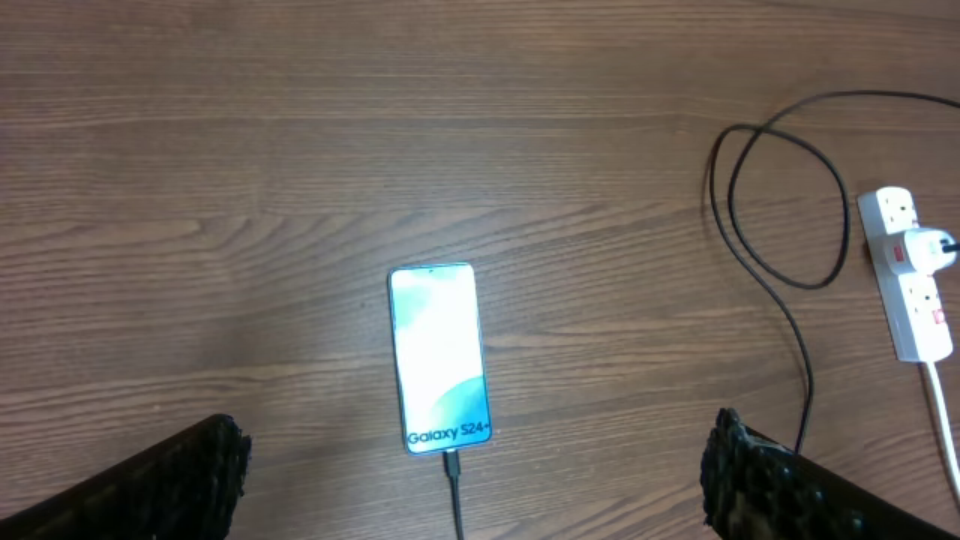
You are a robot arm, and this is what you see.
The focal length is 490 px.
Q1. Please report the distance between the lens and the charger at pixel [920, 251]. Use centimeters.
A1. 53.3

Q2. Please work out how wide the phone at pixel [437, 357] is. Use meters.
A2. 0.074

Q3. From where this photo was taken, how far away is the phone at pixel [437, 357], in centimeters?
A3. 42.2

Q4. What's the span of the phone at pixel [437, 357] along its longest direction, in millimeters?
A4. 158

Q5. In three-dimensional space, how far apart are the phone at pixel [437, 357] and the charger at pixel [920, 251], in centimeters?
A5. 54.3

